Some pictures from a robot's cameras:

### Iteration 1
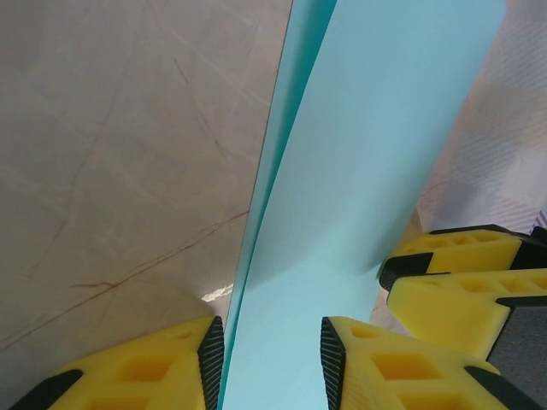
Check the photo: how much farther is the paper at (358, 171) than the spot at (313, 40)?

About 3.5cm.

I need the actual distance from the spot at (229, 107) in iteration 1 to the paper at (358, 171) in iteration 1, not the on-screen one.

About 5.7cm.

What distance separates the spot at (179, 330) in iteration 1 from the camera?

About 7.9cm.


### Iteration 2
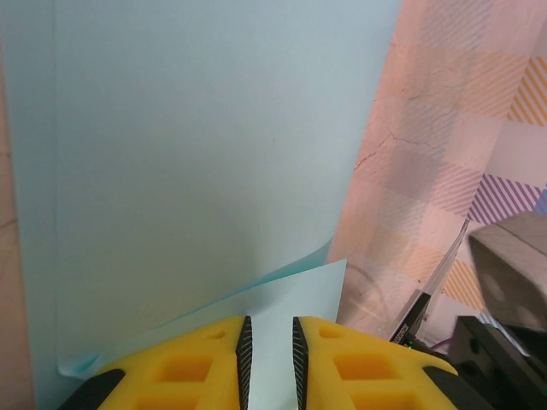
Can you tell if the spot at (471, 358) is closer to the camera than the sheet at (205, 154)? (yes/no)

No.

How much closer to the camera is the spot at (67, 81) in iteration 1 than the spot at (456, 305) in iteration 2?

60.0cm.


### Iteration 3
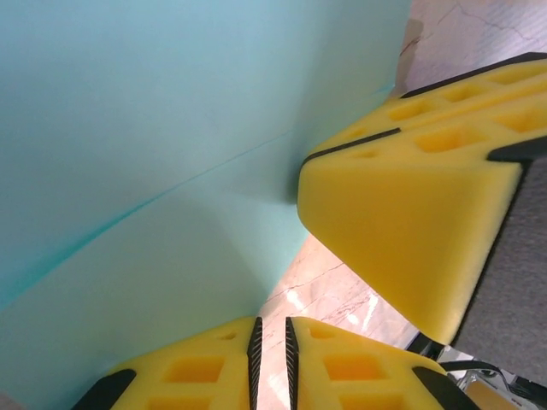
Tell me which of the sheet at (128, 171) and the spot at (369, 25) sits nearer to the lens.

The sheet at (128, 171).

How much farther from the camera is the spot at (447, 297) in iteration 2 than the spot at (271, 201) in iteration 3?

57.9cm.

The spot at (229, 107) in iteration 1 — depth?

About 6.7cm.

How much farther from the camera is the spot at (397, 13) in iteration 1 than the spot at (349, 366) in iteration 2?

2.0cm.

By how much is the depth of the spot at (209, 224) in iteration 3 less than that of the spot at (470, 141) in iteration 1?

10.2cm.

